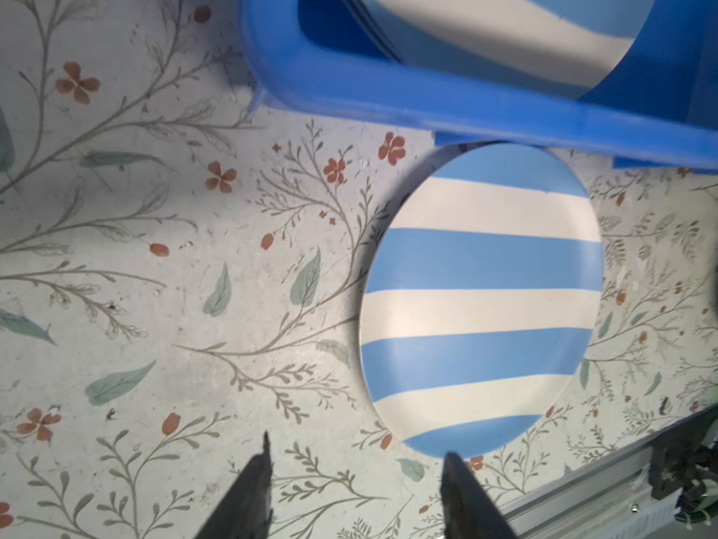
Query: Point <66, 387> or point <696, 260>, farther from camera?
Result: point <696, 260>
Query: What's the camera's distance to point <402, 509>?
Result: 262 mm
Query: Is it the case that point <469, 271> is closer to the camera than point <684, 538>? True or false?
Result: true
